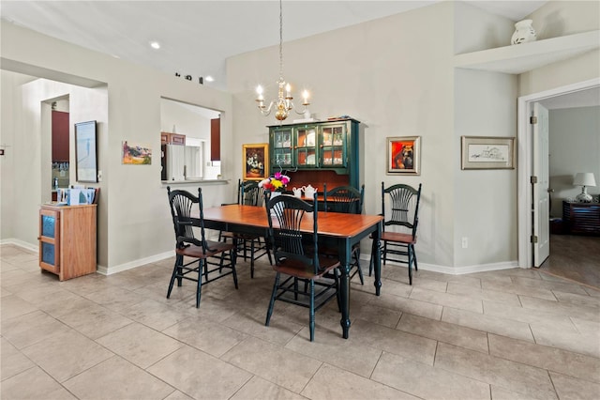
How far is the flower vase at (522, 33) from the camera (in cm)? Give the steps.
Edges: (511, 36), (536, 36)
Physical size ≈ 29.2 cm
Apparent size = 536 - 511 = 25 px
Focal length ≈ 310 px
Depth = focal length × physical size / apparent size = 310 × 29.2 / 25 = 362.1 cm
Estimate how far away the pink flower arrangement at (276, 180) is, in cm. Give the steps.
Edges: (259, 182), (289, 182)
Physical size ≈ 29.6 cm
Apparent size = 289 - 259 = 30 px
Depth = focal length × physical size / apparent size = 310 × 29.6 / 30 = 305.9 cm
